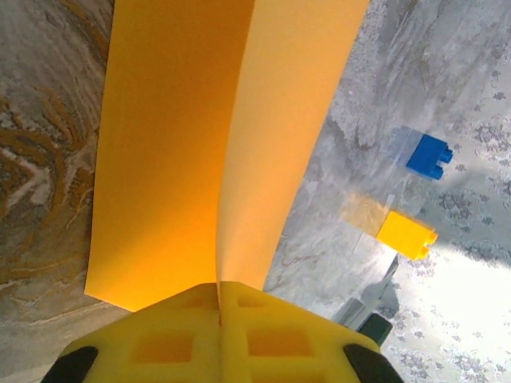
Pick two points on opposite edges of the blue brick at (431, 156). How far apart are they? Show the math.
True size ≈ 3.2 cm
Edge pixels: (421, 175), (440, 140)
Apparent size = √((440 − 421)² + (175 − 140)²) = 40 px
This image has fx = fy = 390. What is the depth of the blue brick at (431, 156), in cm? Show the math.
Distance = focal length × true size / apparent size = 390 × 3.2 / 40 = 31.2 cm
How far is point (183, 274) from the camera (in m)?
0.094
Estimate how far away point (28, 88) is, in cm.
6.5
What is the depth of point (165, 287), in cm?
9.6
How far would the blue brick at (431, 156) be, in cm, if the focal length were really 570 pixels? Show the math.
Distance = focal length × true size / apparent size = 570 × 3.2 / 40 = 45.6 cm
